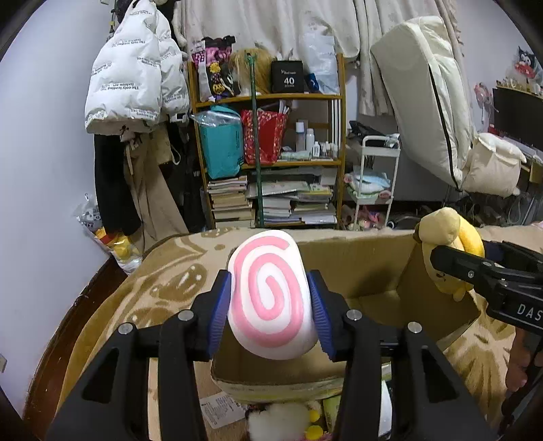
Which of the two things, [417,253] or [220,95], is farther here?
[220,95]

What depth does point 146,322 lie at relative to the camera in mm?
263

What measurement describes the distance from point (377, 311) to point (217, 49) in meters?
1.03

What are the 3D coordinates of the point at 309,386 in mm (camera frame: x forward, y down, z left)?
(103, 107, -26)

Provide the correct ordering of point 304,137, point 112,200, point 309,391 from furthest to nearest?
point 304,137
point 112,200
point 309,391

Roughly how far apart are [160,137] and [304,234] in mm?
812

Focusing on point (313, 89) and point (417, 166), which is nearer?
point (313, 89)

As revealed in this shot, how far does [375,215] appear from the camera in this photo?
48.47 inches

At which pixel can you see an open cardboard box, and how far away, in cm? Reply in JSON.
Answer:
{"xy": [356, 257], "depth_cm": 23.6}

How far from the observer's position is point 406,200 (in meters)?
1.31

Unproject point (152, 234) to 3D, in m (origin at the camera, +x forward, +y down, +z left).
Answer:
(0.943, 0.064, 0.586)

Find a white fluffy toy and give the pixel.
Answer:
(278, 420)

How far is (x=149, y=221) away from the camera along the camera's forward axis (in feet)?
3.00

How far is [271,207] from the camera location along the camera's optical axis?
106.7 cm

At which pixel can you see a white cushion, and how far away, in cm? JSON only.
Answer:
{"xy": [268, 292], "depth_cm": 10.9}

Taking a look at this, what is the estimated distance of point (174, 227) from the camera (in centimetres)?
98.3

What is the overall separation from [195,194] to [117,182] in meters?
0.43

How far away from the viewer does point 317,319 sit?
0.288 ft

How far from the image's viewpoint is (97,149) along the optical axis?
2.067 feet

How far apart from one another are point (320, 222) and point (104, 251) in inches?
47.75
